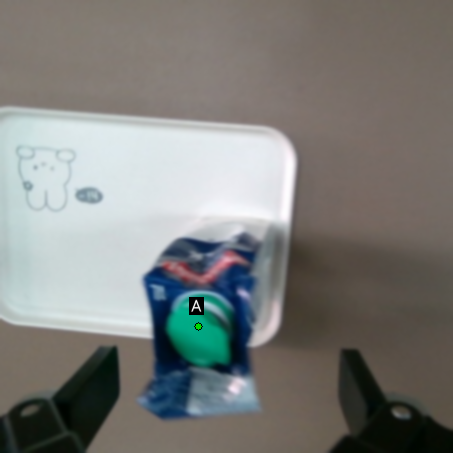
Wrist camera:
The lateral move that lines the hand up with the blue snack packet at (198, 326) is 2.1 cm to the left.
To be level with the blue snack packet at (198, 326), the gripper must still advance 3.8 cm.
